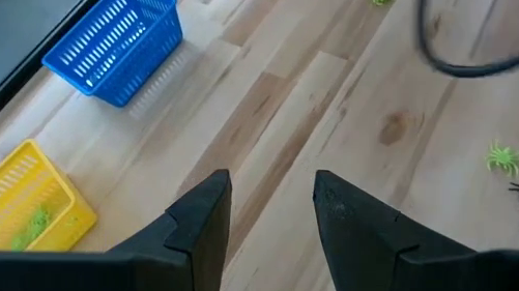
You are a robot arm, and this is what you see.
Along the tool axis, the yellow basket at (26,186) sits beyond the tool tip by 22.6 centimeters.
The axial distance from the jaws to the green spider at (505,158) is 15.2 centimeters.
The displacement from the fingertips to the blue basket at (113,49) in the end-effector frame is 19.6 centimeters to the left, 0.1 centimeters up and 37.9 centimeters forward.
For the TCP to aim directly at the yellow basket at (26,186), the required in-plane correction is 25.3 centimeters to the left and 13.0 centimeters down.
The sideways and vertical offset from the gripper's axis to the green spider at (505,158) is 20.2 centimeters to the right and 6.1 centimeters down.
